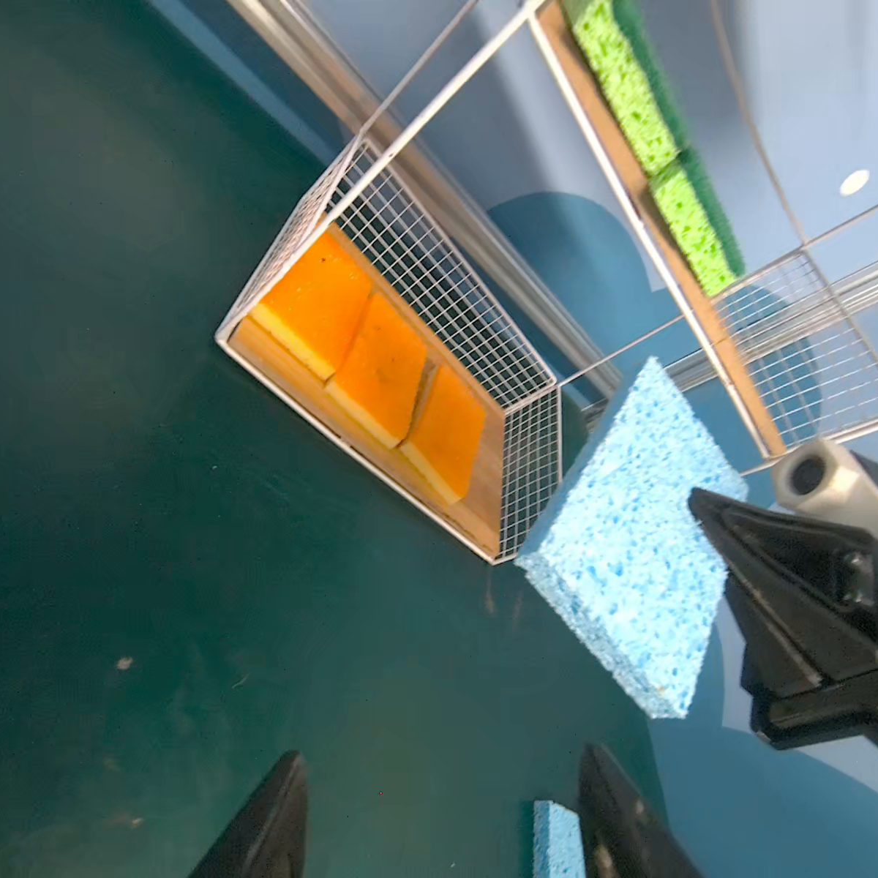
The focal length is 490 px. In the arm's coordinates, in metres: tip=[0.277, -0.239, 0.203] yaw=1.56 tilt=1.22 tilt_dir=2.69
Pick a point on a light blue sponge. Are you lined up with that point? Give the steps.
Light blue sponge: at (622, 562)
Spot straight below the gripper: (92, 764)
Gap right in the image ≈ 0.078 m
Gap up in the image ≈ 0.053 m
Image right, in the arm's axes = (cos(yaw), sin(yaw)) = (cos(1.56), sin(1.56)) = (0.011, 1.000)
Image up, in the arm's axes = (-sin(yaw), cos(yaw)) = (-1.000, 0.011)
Move = gap right × image right + gap up × image up = 0.078 × (0.011, 1.000) + 0.053 × (-1.000, 0.011) = (-0.052, 0.079) m
New position = tip + move = (0.277, -0.239) + (-0.052, 0.079) = (0.225, -0.160) m
Distance to move = √((-0.052)² + 0.079²) = 0.095 m
Lined up (within 0.02 m)? 0.095 ≥ 0.02, so no
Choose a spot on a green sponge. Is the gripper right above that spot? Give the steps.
Green sponge: at (690, 205)
Spot straight below the gripper: (92, 764)
Gap right in the image ≈ 0.095 m
Gap up in the image ≈ 0.205 m
Image right, in the arm's axes = (cos(yaw), sin(yaw)) = (cos(1.56), sin(1.56)) = (0.011, 1.000)
Image up, in the arm's axes = (-sin(yaw), cos(yaw)) = (-1.000, 0.011)
Move = gap right × image right + gap up × image up = 0.095 × (0.011, 1.000) + 0.205 × (-1.000, 0.011) = (-0.204, 0.097) m
New position = tip + move = (0.277, -0.239) + (-0.204, 0.097) = (0.073, -0.142) m
Distance to move = √((-0.204)² + 0.097²) = 0.226 m
Lined up (within 0.02 m)? 0.226 ≥ 0.02, so no
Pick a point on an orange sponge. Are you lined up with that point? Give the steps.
Orange sponge: at (309, 309)
Spot straight below the gripper: (92, 764)
Gap right in the image ≈ 0.037 m
Gap up in the image ≈ 0.253 m
Image right, in the arm's axes = (cos(yaw), sin(yaw)) = (cos(1.56), sin(1.56)) = (0.011, 1.000)
Image up, in the arm's axes = (-sin(yaw), cos(yaw)) = (-1.000, 0.011)
Move = gap right × image right + gap up × image up = 0.037 × (0.011, 1.000) + 0.253 × (-1.000, 0.011) = (-0.253, 0.040) m
New position = tip + move = (0.277, -0.239) + (-0.253, 0.040) = (0.024, -0.199) m
Distance to move = √((-0.253)² + 0.040²) = 0.256 m
Lined up (within 0.02 m)? 0.256 ≥ 0.02, so no
